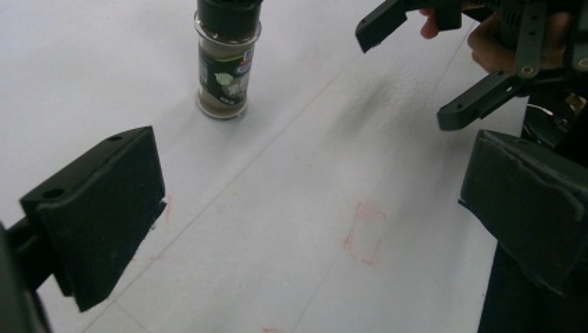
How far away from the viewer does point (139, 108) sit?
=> 23.4 centimeters
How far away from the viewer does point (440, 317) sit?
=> 20.7 centimeters
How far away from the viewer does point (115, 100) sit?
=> 23.2 centimeters
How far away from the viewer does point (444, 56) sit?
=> 38.3 centimeters
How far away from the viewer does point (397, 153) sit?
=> 27.6 centimeters
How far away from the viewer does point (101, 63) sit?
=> 24.7 centimeters
